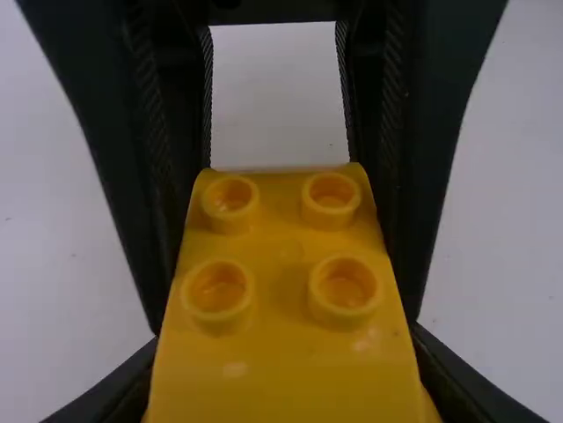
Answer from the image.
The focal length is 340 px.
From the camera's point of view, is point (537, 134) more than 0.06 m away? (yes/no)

yes

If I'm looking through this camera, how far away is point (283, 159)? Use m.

0.148 m

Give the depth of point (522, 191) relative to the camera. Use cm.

13.5 cm

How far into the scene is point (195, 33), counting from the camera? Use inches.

3.3 in

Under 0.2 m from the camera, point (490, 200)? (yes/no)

yes

